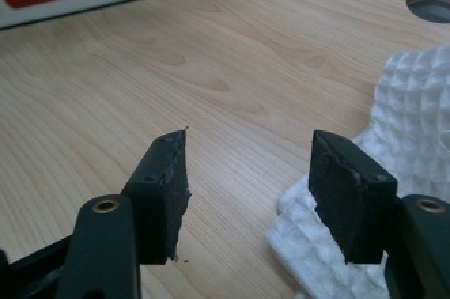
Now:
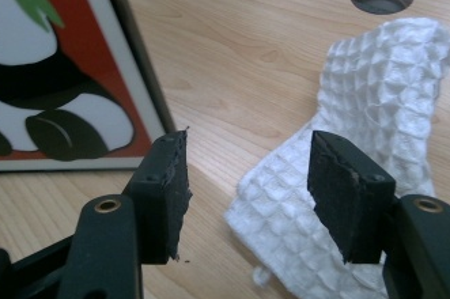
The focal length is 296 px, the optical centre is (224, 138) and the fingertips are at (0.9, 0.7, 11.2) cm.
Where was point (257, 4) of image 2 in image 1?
[302, 4]
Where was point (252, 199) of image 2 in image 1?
[298, 220]
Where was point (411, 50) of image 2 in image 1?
out of view
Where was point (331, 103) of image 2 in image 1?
[387, 121]
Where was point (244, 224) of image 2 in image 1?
[288, 248]
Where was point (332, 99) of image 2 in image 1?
[388, 117]
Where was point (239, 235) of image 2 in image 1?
[283, 259]
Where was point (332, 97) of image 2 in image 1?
[389, 114]
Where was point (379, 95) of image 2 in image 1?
out of view
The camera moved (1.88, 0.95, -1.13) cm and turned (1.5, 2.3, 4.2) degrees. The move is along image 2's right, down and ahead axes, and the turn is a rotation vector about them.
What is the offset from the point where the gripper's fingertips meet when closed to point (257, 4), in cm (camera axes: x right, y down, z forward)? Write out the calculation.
In image 1: (302, 4)
Lens distortion: small
With the camera's turn undone = (302, 4) rotated by (-1.5, -2.3, -4.2) degrees = (279, 10)
Parallax in x = 279 - 257 = 22 px
Pixels from centre = 279 - 224 = 55 px
Depth = (focal length · move right - pixels from centre · move ahead) / parallax = (296 · 1.88 - 55 · (-1.13)) / 22 = (556.48 - (-62.15)) / 22 = 618.63 / 22 = 28.1 cm
Right of the camera = (x - centre x) · depth / focal length = (257 - 224) · 28.1 / 296 = 3.1 cm
Down from the camera = (y - centre y) · depth / focal length = (4 - 138) · 28.1 / 296 = -12.7 cm
Offset = (right, down, depth) - fingertips = (3.1, -12.7, 28.1) - (0.9, 0.7, 11.2) = (2.2, -13.4, 16.9) cm
If I closed now, would that point be between the fingertips? no
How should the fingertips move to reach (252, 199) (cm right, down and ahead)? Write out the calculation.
In image 1: (298, 220)
Lens distortion: small
With the camera's turn undone = (298, 220) rotated by (-1.5, -2.3, -4.2) degrees = (292, 222)
Parallax in x = 292 - 252 = 40 px
Pixels from centre = 292 - 224 = 68 px
Depth = (focal length · move right - pixels from centre · move ahead) / parallax = (296 · 1.88 - 68 · (-1.13)) / 40 = (556.48 - (-76.84)) / 40 = 633.32 / 40 = 15.8 cm
Right of the camera = (x - centre x) · depth / focal length = (252 - 224) · 15.8 / 296 = 1.5 cm
Down from the camera = (y - centre y) · depth / focal length = (199 - 138) · 15.8 / 296 = 3.3 cm
Offset = (right, down, depth) - fingertips = (1.5, 3.3, 15.8) - (0.9, 0.7, 11.2) = (0.6, 2.6, 4.6) cm
If I closed now, would that point be between the fingertips? no
